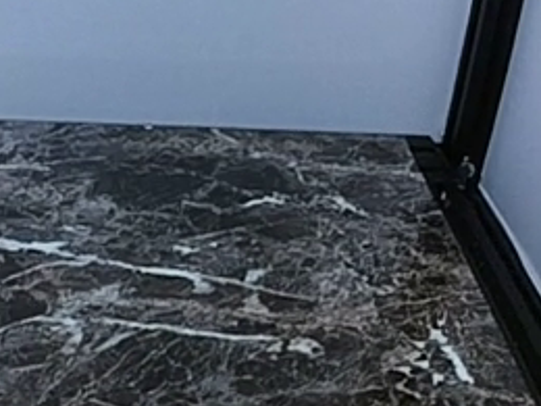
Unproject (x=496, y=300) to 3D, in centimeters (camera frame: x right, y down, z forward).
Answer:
(13.0, 5.8, 39.9)

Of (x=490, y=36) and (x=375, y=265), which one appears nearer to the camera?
(x=375, y=265)

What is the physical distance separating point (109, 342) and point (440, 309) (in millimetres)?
169

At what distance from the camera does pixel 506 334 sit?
0.37m

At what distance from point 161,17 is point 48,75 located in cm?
9.7

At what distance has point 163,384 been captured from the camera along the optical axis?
30.6 centimetres

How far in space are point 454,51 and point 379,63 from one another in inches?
2.44

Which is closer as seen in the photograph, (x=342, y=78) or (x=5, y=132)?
(x=5, y=132)

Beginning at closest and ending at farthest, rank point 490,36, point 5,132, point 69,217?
point 69,217, point 5,132, point 490,36

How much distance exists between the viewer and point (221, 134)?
19.86 inches

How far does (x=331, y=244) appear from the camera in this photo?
408 millimetres

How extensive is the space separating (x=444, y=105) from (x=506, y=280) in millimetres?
191

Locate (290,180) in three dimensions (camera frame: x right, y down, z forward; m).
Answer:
(0.013, -0.015, 0.461)

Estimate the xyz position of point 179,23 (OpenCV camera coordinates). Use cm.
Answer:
(-6.6, -12.9, 50.3)

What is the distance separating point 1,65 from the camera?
503mm

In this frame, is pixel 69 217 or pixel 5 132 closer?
pixel 69 217

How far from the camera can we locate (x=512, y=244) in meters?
0.50

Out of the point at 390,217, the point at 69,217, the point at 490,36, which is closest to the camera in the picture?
the point at 69,217

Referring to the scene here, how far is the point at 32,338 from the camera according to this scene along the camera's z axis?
1.045 ft

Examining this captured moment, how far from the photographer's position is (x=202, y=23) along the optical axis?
50.5cm

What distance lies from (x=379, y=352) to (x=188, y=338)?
9.1cm

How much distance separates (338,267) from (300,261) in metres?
0.02

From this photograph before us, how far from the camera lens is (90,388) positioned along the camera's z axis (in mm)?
298
